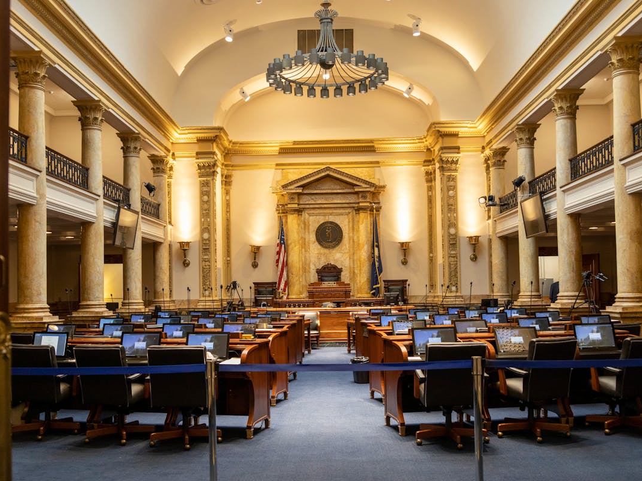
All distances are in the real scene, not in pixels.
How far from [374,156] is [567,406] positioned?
19091 mm

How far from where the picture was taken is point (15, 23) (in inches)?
429

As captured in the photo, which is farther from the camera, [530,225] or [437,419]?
[530,225]

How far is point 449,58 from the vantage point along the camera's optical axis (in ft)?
72.8

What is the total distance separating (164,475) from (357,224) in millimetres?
19706

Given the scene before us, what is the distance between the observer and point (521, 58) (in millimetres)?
17052

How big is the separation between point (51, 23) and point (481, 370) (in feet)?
36.9

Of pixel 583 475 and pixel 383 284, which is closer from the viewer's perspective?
pixel 583 475

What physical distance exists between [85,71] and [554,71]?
1114cm

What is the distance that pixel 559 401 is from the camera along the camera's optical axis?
21.3 feet

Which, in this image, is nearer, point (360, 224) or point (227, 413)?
point (227, 413)

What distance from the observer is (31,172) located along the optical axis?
38.1 ft

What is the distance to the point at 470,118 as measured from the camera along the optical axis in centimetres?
2213

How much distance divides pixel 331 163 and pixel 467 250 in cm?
639

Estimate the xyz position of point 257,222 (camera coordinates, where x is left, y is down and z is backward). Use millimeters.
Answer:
(2522, -725, -24652)

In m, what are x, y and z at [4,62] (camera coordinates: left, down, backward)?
(1.05, -0.59, -2.07)

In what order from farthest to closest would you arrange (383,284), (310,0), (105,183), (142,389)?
1. (383,284)
2. (310,0)
3. (105,183)
4. (142,389)

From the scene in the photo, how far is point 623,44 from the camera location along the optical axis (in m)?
12.0

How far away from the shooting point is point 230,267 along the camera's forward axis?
24.3 m

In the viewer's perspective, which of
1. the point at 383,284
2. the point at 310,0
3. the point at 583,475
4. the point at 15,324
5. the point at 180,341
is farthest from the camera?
the point at 383,284

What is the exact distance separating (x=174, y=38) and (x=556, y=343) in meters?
16.3

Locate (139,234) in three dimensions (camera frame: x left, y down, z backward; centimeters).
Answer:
(535, -17, -1837)

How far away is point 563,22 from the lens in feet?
45.3
